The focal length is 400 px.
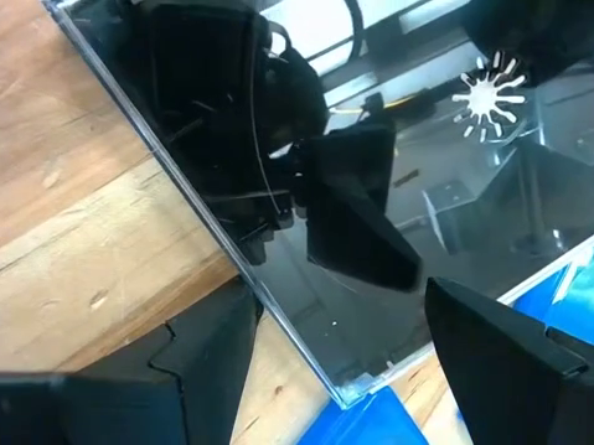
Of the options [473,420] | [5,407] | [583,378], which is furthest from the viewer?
[473,420]

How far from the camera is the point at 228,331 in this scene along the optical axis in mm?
80

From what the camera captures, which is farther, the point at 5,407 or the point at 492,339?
the point at 492,339

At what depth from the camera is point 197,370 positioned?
64mm

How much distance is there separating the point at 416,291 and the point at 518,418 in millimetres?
57

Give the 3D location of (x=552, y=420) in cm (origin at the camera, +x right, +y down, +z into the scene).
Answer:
(3.9, 3.0, 5.9)

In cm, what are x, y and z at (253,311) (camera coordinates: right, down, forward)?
(-1.0, 2.2, 9.7)

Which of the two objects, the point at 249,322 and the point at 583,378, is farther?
the point at 249,322

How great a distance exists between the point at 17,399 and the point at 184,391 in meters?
0.03

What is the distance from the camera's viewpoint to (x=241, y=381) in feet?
0.30

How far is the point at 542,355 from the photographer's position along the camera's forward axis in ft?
0.20

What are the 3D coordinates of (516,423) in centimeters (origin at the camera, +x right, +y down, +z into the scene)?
(3.8, 3.5, 6.7)

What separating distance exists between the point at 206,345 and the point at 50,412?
0.03 metres

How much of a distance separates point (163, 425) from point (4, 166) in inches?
2.04

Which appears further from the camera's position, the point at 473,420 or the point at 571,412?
the point at 473,420

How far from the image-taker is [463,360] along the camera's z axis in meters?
0.09

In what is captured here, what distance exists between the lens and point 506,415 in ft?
0.23

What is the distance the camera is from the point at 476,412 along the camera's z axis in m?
0.08

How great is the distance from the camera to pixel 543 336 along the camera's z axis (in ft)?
0.23

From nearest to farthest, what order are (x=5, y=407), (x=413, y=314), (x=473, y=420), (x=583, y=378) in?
(x=5, y=407) → (x=583, y=378) → (x=473, y=420) → (x=413, y=314)

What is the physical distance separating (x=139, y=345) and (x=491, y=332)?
0.207 feet

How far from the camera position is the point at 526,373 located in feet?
0.21
